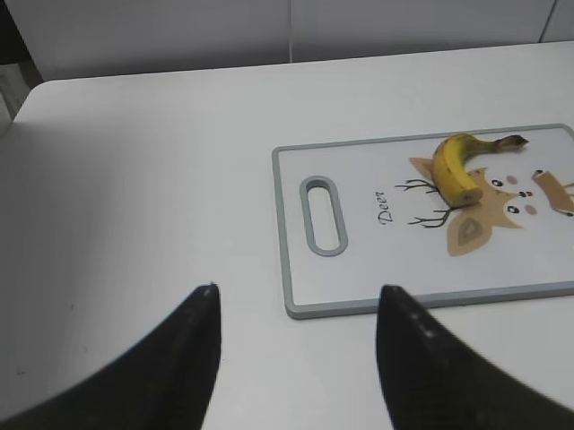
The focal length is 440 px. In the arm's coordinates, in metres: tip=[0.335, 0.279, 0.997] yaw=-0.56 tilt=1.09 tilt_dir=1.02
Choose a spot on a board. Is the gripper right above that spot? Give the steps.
Board: pixel (500, 248)
Going straight down, the gripper lands: below the image
Offset right in the image ≈ 0.194 m
Offset up in the image ≈ 0.195 m
Image right, in the arm's axes = (cos(yaw), sin(yaw)) = (cos(-0.56), sin(-0.56)) = (0.847, -0.531)
Image up, in the arm's axes = (-sin(yaw), cos(yaw)) = (0.531, 0.847)
Move = offset right × image right + offset up × image up = 0.194 × (0.847, -0.531) + 0.195 × (0.531, 0.847) = (0.268, 0.062) m
New position = tip + move = (0.335, 0.279) + (0.268, 0.062) = (0.603, 0.341) m
Distance to move = √(0.268² + 0.062²) = 0.275 m
Lined up (within 0.02 m)? 0.275 ≥ 0.02, so no
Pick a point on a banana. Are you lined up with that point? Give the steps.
Banana: pixel (459, 190)
Going straight down, the gripper lands: below the image
Offset right in the image ≈ 0.162 m
Offset up in the image ≈ 0.247 m
Image right, in the arm's axes = (cos(yaw), sin(yaw)) = (cos(-0.56), sin(-0.56)) = (0.847, -0.531)
Image up, in the arm's axes = (-sin(yaw), cos(yaw)) = (0.531, 0.847)
Move = offset right × image right + offset up × image up = 0.162 × (0.847, -0.531) + 0.247 × (0.531, 0.847) = (0.268, 0.123) m
New position = tip + move = (0.335, 0.279) + (0.268, 0.123) = (0.603, 0.402) m
Distance to move = √(0.268² + 0.123²) = 0.295 m
Lined up (within 0.02 m)? 0.295 ≥ 0.02, so no
